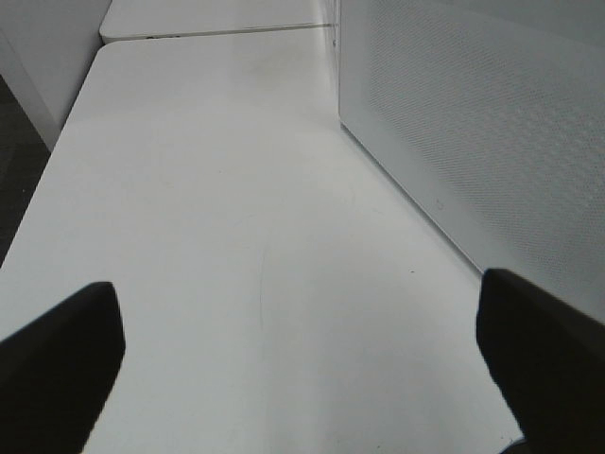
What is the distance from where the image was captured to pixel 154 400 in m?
0.343

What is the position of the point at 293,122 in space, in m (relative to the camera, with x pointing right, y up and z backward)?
(-0.009, 0.098, -0.542)

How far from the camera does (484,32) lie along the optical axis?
0.288m

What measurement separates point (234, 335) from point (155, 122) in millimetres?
299

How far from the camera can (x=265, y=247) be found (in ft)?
1.401

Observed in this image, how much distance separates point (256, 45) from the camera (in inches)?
25.77

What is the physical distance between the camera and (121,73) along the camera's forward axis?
24.86 inches

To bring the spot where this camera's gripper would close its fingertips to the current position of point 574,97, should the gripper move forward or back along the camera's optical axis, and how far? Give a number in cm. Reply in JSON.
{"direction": "forward", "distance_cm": 12.9}

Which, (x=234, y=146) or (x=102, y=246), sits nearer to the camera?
(x=102, y=246)

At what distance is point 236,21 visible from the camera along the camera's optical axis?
0.702 meters

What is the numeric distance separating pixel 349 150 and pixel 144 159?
22.6 cm

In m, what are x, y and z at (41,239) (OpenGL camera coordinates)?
(-0.248, -0.032, -0.450)

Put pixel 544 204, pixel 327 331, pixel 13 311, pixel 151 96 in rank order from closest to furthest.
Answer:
pixel 544 204 < pixel 327 331 < pixel 13 311 < pixel 151 96

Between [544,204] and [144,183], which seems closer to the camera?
[544,204]

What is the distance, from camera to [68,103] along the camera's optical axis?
594 millimetres

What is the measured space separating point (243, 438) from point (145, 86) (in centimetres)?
45.3

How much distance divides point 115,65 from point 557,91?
56.5 centimetres

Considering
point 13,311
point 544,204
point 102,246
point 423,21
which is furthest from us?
point 102,246

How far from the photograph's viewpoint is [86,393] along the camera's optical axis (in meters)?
0.103

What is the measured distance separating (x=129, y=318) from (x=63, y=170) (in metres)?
0.214

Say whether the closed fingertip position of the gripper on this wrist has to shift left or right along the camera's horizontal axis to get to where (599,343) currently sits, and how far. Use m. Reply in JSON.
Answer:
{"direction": "right", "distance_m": 0.053}

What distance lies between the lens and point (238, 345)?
367mm

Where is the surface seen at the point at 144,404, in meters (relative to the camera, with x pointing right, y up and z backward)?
(-0.114, -0.144, -0.342)

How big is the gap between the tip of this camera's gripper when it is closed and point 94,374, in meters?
0.049

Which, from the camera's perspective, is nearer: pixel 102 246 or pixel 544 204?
pixel 544 204

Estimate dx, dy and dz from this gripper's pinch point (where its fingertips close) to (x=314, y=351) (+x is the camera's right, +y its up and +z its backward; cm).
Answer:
(1.0, -8.0, -23.9)
